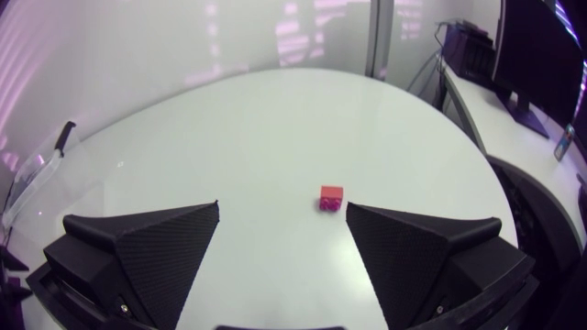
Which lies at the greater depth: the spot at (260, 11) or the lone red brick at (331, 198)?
Checking the spot at (260, 11) against the lone red brick at (331, 198), the farther from the camera turns out to be the spot at (260, 11).
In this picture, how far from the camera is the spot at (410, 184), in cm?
Relative to the camera, the spot at (410, 184) sits at a depth of 30.7 cm.
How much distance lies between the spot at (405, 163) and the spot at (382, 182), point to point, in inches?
Straight-line distance, the spot at (405, 163) to the spot at (382, 182): 2.9 in.
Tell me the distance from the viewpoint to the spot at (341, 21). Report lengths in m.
The spot at (341, 21) is at a depth of 0.664 m.
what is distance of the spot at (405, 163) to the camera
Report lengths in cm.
The spot at (405, 163) lies at roughly 34.0 cm from the camera.
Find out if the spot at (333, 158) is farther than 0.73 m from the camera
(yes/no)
No
